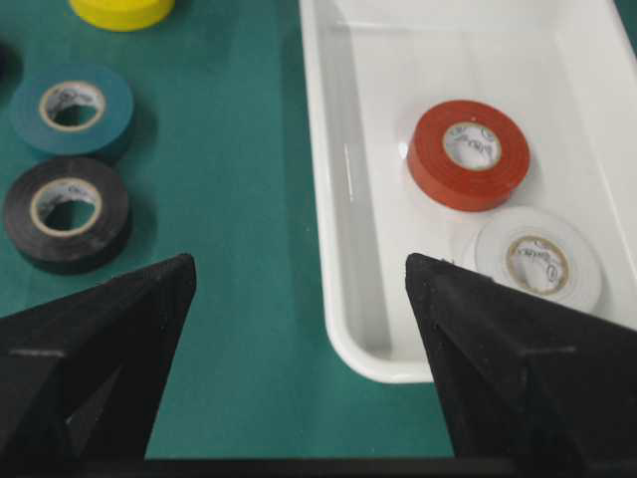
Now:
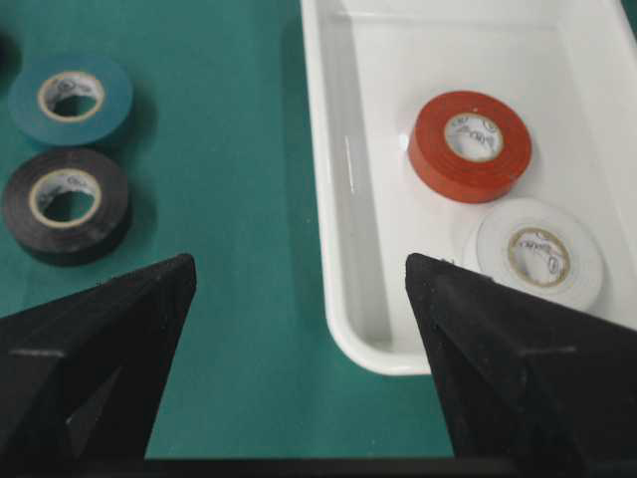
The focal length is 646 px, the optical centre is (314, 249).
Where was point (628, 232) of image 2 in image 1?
[627, 240]
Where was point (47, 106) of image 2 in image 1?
[48, 115]
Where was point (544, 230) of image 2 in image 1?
[543, 238]
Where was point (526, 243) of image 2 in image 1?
[524, 251]
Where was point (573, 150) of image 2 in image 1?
[572, 159]
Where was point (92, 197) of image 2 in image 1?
[92, 206]
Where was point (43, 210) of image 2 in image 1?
[43, 219]
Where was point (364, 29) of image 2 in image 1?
[363, 38]
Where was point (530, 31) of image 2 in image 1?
[528, 40]
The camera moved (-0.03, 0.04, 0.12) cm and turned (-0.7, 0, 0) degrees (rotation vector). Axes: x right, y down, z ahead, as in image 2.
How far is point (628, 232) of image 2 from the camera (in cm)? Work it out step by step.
Same point in image 1: (627, 240)
Lens distortion: small
Without the rotation = (627, 240) rotated by (0.7, 0, 0) degrees = (627, 232)
Disparity in x = 627 − 628 = -1 px, too small to triangulate
Estimated depth ≈ 39.5 cm
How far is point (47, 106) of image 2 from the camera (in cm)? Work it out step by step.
Same point in image 1: (48, 115)
Lens distortion: small
Without the rotation = (48, 115) rotated by (0.7, 0, 0) degrees = (47, 107)
Disparity in y = 107 − 106 = 1 px, too small to triangulate
Estimated depth ≈ 37.2 cm
